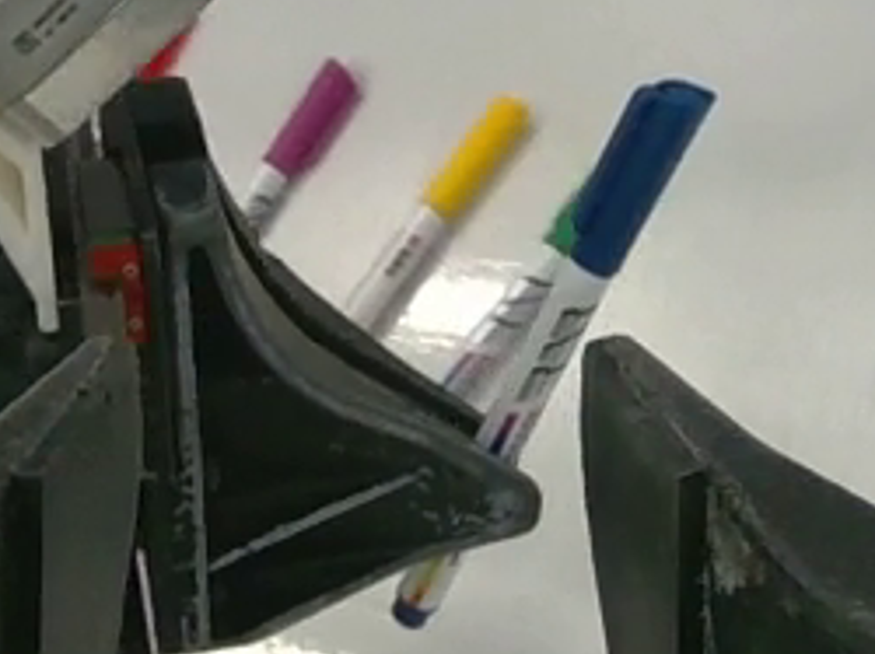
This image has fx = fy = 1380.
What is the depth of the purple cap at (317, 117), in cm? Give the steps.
True span ≈ 4.0 cm
Opposite edges: (280, 173), (348, 71)
Apparent span = √((348 - 280)² + (173 - 71)²) = 123 px
Distance from the camera = focal length · true span / apparent span = 1380 · 4.0 / 123 = 44.9 cm
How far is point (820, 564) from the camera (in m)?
0.09
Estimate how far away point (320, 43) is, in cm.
46.8
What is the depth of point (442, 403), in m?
0.29
